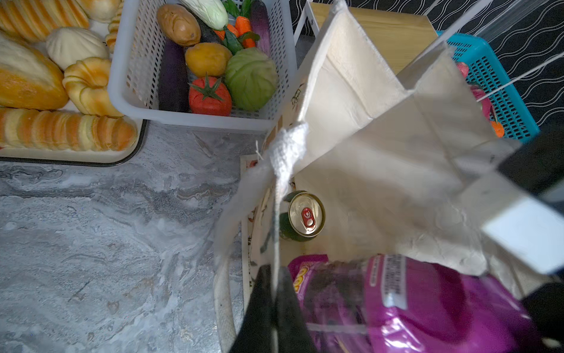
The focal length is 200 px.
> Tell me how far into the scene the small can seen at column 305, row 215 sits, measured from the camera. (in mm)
It's about 268 millimetres away.
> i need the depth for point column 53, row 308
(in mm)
I'd estimate 251 millimetres.
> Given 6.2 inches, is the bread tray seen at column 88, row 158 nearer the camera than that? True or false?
false
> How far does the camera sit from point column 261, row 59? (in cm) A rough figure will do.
The depth is 33 centimetres.
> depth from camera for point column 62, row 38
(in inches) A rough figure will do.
I'd estimate 11 inches.
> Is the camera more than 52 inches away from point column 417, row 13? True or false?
false
